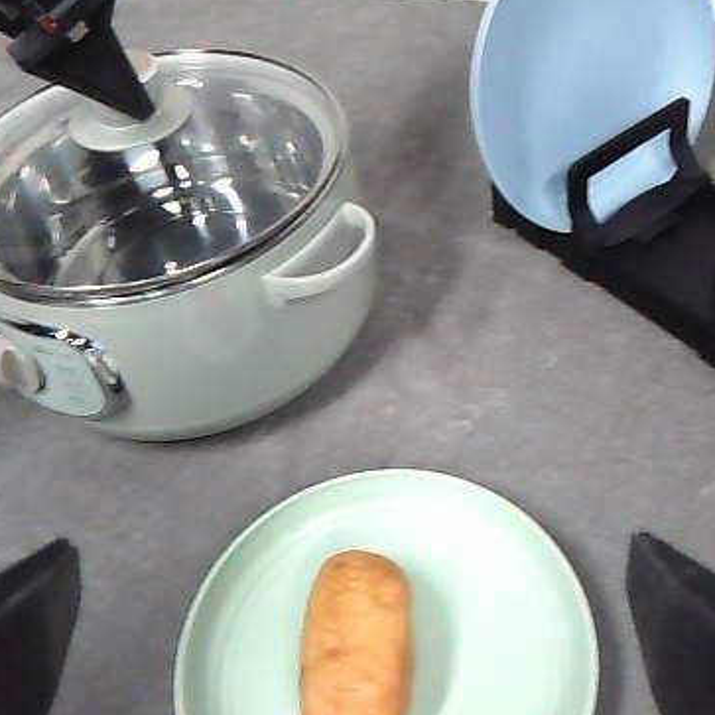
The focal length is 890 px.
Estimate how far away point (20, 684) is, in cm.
10.5
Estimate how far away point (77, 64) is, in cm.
45.7
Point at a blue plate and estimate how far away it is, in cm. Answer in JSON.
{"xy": [597, 30], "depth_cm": 58.7}
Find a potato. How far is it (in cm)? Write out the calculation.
Pixel: (357, 631)
Edges: (302, 647), (410, 647)
Apparent size = 410 − 302 = 108 px
Actual size ≈ 4.9 cm
Depth = focal length × actual size ÷ apparent size = 890 × 4.9 ÷ 108 = 40.4 cm
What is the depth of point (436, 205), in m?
0.678
